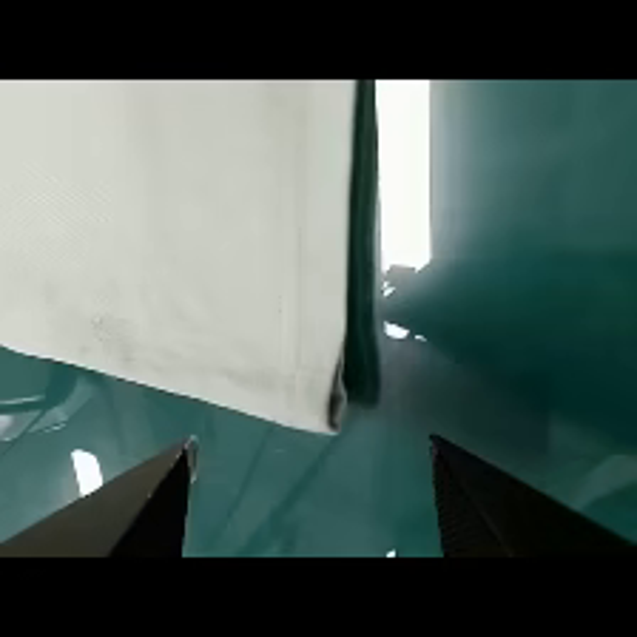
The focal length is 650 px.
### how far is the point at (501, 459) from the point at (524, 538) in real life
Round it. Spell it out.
seven centimetres

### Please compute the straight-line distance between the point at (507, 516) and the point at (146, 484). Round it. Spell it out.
seven centimetres

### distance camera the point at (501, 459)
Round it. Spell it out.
nineteen centimetres

